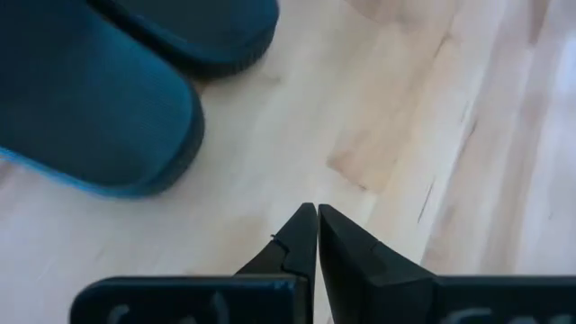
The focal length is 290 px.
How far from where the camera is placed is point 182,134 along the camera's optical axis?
14.7 centimetres

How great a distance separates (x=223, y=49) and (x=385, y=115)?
0.123m

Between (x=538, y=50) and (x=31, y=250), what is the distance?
41.9 centimetres

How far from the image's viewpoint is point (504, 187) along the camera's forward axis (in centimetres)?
23.3

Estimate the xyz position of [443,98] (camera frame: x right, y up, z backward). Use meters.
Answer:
(0.122, 0.053, -0.232)

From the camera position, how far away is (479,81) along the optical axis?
24.8 centimetres

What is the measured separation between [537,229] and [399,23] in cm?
20.1

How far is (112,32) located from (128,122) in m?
0.048

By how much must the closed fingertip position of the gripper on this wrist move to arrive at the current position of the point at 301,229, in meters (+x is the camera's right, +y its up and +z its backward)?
(-0.007, 0.001, 0.029)

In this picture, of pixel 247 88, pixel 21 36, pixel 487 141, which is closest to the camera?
pixel 21 36

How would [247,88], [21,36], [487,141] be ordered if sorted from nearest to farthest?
[21,36] → [247,88] → [487,141]

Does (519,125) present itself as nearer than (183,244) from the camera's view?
No

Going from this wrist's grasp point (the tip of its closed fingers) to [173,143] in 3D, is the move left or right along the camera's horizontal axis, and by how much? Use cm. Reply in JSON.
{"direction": "left", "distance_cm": 6.8}

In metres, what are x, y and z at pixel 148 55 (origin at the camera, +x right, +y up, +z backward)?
(-0.073, 0.056, -0.148)

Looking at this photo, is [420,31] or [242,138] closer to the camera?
[242,138]

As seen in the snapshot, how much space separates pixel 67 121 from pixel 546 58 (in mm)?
390

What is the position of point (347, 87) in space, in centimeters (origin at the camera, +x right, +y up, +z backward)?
(4.1, 5.5, -20.9)

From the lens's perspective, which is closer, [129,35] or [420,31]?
[129,35]

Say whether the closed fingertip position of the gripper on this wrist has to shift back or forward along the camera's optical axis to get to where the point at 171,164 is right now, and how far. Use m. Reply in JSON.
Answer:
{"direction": "forward", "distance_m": 0.032}

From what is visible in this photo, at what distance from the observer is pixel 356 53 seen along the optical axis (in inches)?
8.54

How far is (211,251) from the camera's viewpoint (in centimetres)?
16.4

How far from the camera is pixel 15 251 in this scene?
13.9cm

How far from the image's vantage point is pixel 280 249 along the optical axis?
0.226ft

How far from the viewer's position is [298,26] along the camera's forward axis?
0.680 feet

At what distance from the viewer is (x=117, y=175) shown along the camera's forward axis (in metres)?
0.134

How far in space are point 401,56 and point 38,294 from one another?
0.271m

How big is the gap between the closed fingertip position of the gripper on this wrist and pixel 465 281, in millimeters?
76
